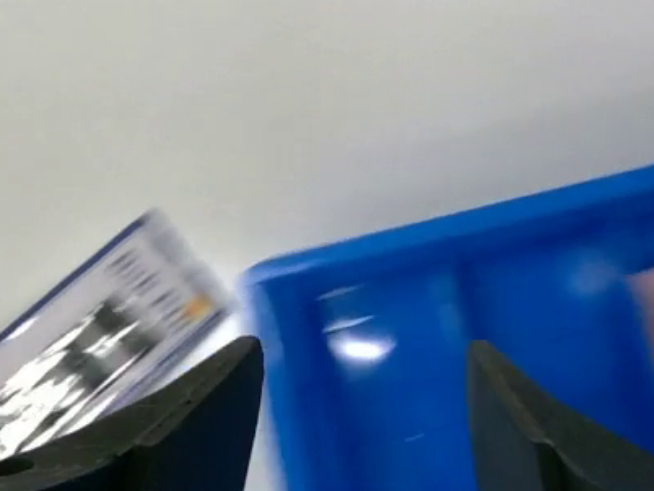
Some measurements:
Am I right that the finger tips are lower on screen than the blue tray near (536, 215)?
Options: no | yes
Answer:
yes
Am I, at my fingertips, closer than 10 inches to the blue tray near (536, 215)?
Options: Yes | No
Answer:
Yes
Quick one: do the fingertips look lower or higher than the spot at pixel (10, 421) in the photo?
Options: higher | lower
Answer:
higher
